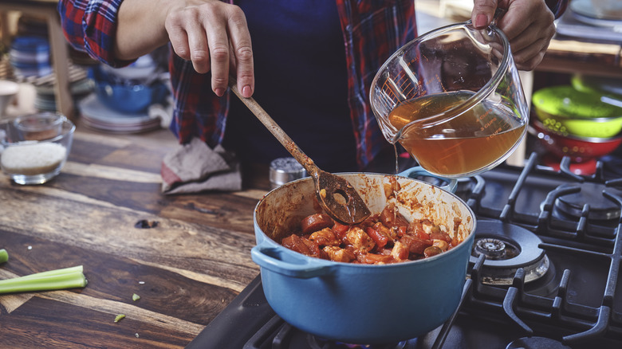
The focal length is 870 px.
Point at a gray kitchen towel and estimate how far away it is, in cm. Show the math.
Pixel: (200, 169)
Endpoints: (160, 169), (240, 170)
Size in the image = √((240 − 160)² + (170 − 169)²) = 80 px
Real size ≈ 11.4 cm
Distance = focal length × real size / size in the image = 870 × 11.4 / 80 = 124.0 cm
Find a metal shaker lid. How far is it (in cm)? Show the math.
Pixel: (285, 170)
Endpoints: (269, 174), (304, 167)
Size in the image = √((304 − 269)² + (174 − 167)²) = 36 px
Real size ≈ 4.8 cm
Distance = focal length × real size / size in the image = 870 × 4.8 / 36 = 116.0 cm
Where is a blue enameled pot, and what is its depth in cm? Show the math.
Pixel: (363, 284)
Endpoints: (253, 259), (465, 268)
Size in the image = √((465 − 253)² + (268 − 259)²) = 212 px
Real size ≈ 20.4 cm
Distance = focal length × real size / size in the image = 870 × 20.4 / 212 = 83.7 cm
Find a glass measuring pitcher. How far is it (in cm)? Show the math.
Pixel: (453, 100)
Endpoints: (381, 67), (525, 132)
Size in the image = √((525 − 381)² + (132 − 67)²) = 158 px
Real size ≈ 17.9 cm
Distance = focal length × real size / size in the image = 870 × 17.9 / 158 = 98.6 cm
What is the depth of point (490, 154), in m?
0.95
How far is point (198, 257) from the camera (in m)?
1.06
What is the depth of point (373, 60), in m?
1.34
